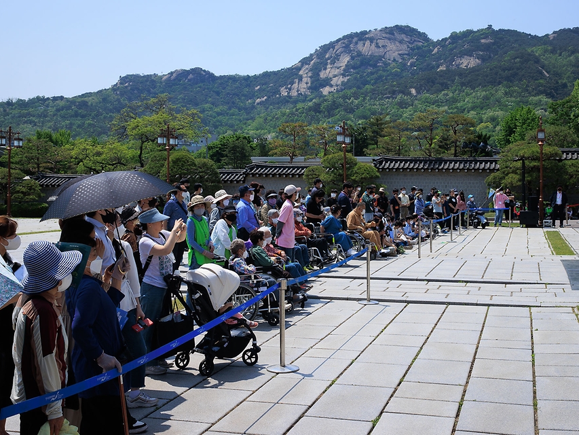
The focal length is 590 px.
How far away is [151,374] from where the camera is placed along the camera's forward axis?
582 cm

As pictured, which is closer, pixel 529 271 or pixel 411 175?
pixel 529 271

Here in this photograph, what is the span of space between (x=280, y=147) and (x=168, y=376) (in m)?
56.5

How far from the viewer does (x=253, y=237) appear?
8606 mm

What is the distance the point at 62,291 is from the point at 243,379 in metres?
2.53

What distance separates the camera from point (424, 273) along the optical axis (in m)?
11.8

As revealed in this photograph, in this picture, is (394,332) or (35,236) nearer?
(394,332)

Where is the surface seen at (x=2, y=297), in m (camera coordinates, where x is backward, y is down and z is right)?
(-3.16, 0.43, -1.53)

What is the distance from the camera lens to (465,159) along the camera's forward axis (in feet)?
110

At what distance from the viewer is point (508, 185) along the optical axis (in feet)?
95.9

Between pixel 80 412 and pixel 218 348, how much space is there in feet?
6.22

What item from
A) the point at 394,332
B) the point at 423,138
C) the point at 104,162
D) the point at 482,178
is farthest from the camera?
the point at 423,138

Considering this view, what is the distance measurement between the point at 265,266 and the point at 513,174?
23696 millimetres

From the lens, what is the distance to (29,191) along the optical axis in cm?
3598

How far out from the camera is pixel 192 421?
463 cm

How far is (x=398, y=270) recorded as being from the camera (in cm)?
1220

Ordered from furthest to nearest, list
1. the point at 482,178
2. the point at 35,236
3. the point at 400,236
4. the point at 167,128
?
the point at 482,178 > the point at 167,128 > the point at 35,236 > the point at 400,236

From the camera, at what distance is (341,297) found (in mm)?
9452

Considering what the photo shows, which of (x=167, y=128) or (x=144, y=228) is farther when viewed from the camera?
(x=167, y=128)

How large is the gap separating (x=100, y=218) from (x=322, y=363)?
265 centimetres

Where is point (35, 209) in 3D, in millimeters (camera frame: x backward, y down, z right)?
(-36510, -482, -15646)

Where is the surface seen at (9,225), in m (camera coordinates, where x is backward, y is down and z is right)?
(-5.04, 0.07, -2.38)

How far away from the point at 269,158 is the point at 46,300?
55.9 metres
